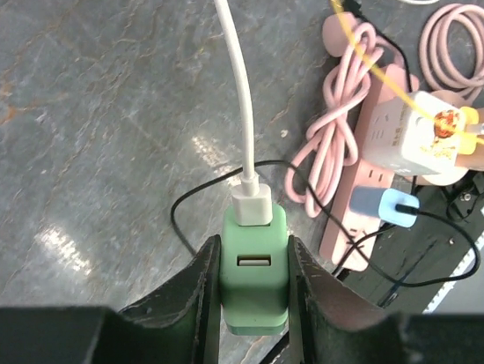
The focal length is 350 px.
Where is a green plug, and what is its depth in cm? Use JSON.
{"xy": [254, 287], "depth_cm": 12.1}
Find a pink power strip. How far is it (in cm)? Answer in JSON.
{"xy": [355, 181], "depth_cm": 32.4}
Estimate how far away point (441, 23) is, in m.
0.38
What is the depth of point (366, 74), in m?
0.30
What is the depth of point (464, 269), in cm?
42.6
